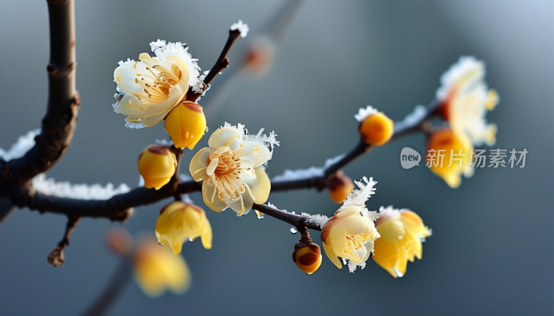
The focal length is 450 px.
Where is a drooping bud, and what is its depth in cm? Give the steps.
Position in the image: (183, 225)
Edges: (156, 222), (211, 229)
Span in pixels = √((211 - 156)² + (229 - 222)²) = 55 px
Physical span ≈ 1.7 cm
Distance = focal length · physical span / span in pixels = 450 · 1.7 / 55 = 13.9 cm
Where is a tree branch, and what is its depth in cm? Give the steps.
Position in the image: (216, 66)
Edges: (192, 101), (239, 31)
Span in pixels = √((239 - 192)² + (101 - 31)²) = 84 px
Physical span ≈ 2.3 cm
Distance = focal length · physical span / span in pixels = 450 · 2.3 / 84 = 12.3 cm
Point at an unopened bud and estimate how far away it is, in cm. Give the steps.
Position in the image: (185, 124)
Edges: (182, 147), (189, 101)
Span in pixels = √((189 - 182)² + (147 - 101)²) = 47 px
Physical span ≈ 1.2 cm
Distance = focal length · physical span / span in pixels = 450 · 1.2 / 47 = 11.5 cm
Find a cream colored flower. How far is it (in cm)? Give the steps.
Position in the image: (352, 229)
Edges: (341, 268), (365, 178)
Span in pixels = √((365 - 341)² + (268 - 178)²) = 93 px
Physical span ≈ 2.6 cm
Distance = focal length · physical span / span in pixels = 450 · 2.6 / 93 = 12.6 cm
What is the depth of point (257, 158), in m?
0.126
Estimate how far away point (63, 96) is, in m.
0.147
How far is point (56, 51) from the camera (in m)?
0.138
